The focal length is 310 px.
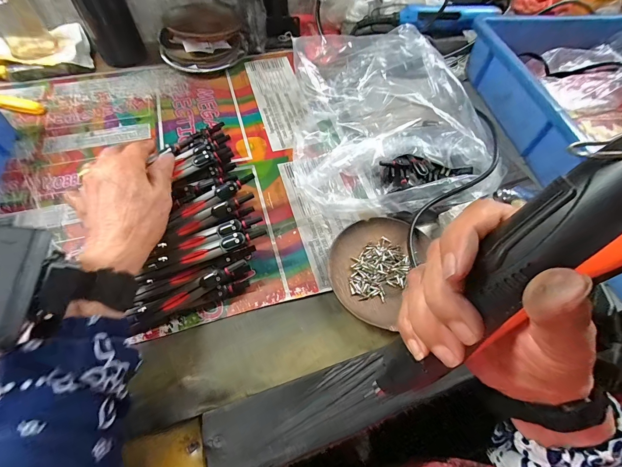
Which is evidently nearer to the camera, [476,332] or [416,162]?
[476,332]

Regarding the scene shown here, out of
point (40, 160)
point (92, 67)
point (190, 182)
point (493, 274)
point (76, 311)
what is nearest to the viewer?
point (493, 274)

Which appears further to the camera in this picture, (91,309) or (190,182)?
(190,182)

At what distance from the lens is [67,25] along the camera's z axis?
0.47 meters

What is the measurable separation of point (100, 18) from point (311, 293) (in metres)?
0.48

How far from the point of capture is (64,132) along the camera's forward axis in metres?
0.40

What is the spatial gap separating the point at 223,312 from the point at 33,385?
13.6cm

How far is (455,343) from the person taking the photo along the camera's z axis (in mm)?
150

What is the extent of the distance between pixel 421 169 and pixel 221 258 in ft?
0.86

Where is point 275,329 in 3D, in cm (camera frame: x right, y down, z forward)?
(-3.2, 8.7, 28.3)

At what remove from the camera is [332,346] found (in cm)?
27.8

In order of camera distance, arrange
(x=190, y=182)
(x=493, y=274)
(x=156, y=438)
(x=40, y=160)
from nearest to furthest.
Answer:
(x=493, y=274)
(x=156, y=438)
(x=190, y=182)
(x=40, y=160)

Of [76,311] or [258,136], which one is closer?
[76,311]

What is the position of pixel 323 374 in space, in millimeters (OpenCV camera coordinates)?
(11, 116, 257)

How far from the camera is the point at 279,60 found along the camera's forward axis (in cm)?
50.4

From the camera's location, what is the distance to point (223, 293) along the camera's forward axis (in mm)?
286

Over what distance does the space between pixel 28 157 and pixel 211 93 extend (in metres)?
0.24

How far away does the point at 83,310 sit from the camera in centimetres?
20.1

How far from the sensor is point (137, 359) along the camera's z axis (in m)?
0.23

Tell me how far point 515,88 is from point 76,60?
61.1 centimetres

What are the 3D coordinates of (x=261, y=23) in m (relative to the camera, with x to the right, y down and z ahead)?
(-0.078, -0.332, 0.494)

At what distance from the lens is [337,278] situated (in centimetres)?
29.9

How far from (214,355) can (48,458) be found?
0.389ft
